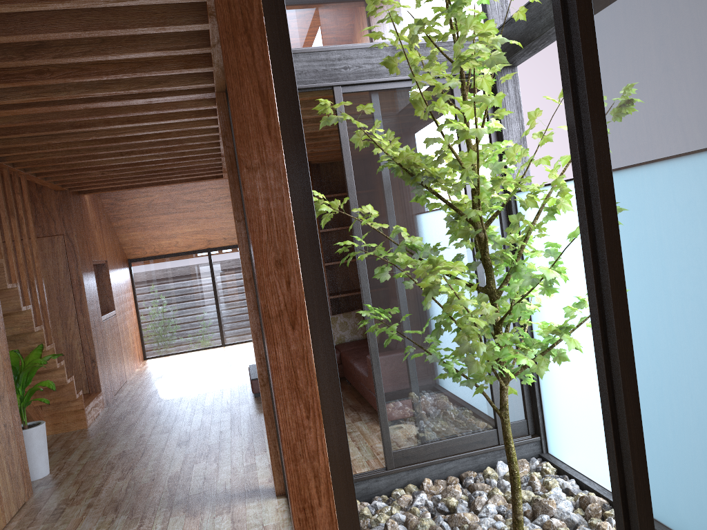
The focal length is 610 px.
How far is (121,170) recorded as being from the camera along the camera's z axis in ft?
18.6

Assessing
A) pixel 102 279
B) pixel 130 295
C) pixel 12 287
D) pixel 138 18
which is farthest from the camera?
pixel 130 295

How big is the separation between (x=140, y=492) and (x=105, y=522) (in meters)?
0.40

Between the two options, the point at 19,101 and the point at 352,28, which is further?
the point at 352,28

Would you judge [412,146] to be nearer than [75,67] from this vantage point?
No

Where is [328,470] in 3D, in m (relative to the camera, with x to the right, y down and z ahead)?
(-0.08, 0.47, 1.42)

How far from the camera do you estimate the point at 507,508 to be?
324cm

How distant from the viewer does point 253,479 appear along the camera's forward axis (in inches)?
149

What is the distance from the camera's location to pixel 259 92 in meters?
1.37

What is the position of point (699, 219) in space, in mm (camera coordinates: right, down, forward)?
(910, -132, 1657)

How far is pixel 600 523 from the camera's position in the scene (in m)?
2.79

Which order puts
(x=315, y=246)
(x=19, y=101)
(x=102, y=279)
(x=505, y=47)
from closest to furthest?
(x=315, y=246), (x=19, y=101), (x=505, y=47), (x=102, y=279)

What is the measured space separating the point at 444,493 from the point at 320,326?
235 cm

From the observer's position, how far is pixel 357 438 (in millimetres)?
4298

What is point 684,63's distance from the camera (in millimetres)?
1637

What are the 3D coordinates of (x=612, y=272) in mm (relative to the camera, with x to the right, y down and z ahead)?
(643, 11, 1583)

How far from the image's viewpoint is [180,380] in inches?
288

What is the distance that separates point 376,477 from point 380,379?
584 millimetres

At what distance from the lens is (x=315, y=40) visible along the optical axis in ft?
11.5

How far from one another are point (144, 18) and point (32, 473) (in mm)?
3503

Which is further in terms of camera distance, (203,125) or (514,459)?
(203,125)

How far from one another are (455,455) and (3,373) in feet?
9.51

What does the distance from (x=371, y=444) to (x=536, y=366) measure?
1823 mm
